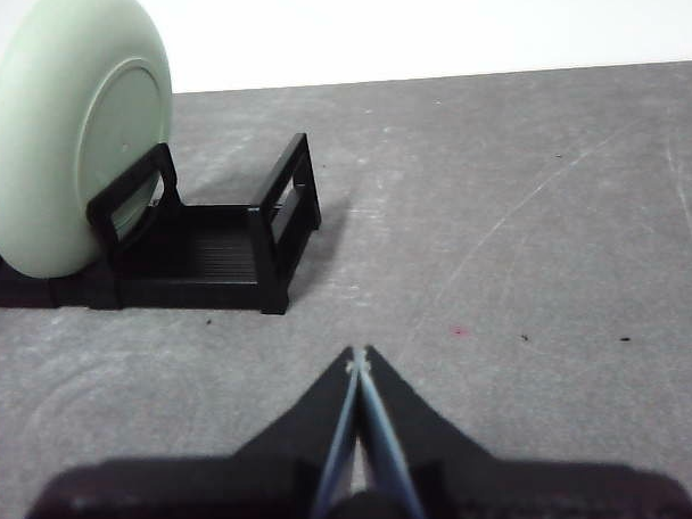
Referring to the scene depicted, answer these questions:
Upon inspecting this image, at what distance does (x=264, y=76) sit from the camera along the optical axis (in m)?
0.773

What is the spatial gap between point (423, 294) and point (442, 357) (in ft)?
0.189

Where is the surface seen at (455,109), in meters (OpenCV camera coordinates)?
(0.130, -0.178, 0.607)

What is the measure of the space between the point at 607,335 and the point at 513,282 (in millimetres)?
66

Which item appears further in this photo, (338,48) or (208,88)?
(208,88)

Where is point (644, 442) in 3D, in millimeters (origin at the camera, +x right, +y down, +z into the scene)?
(134, 82, 228)

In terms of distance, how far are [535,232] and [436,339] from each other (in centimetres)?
13.4

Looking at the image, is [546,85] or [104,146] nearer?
[104,146]

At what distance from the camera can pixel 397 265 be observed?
0.361 meters

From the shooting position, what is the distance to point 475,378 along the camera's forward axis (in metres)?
0.269

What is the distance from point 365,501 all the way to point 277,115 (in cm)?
61.6

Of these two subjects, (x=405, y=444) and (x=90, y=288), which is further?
(x=90, y=288)

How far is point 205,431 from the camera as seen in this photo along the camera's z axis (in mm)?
262

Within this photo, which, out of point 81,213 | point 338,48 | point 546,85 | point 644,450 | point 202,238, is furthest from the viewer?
point 338,48

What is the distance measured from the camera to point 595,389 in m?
0.254

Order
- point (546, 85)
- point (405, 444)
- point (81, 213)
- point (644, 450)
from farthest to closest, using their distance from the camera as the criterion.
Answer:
point (546, 85) > point (81, 213) > point (644, 450) > point (405, 444)

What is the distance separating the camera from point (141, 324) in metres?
0.340

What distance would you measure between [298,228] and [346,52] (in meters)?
0.451

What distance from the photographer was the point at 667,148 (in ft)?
1.509

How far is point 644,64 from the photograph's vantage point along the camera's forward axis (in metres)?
0.670

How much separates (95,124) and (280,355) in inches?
6.75

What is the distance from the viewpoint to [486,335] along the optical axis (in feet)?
0.966

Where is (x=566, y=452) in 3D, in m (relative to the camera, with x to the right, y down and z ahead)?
(0.099, 0.087, 0.229)
